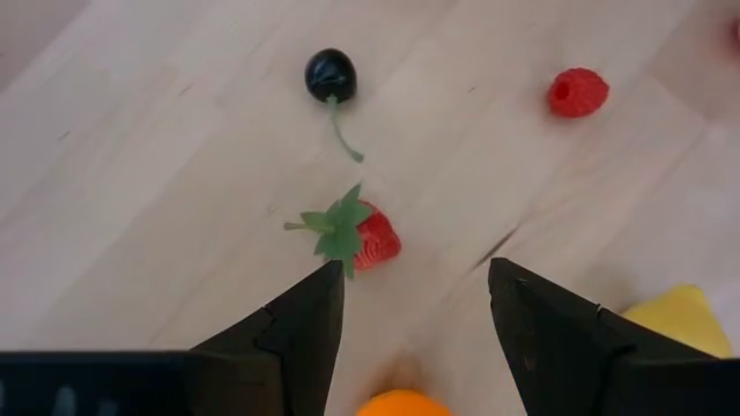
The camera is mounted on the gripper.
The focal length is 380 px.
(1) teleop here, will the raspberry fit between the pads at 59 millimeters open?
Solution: Yes.
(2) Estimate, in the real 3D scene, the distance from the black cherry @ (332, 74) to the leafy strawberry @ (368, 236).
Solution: Around 75 millimeters.
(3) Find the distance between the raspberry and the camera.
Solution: Around 174 millimeters.
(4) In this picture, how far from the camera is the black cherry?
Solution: Around 169 millimeters.
